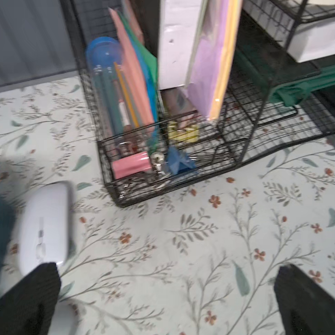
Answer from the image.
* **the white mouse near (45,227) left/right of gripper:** Left.
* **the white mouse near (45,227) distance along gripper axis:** 6.0in.
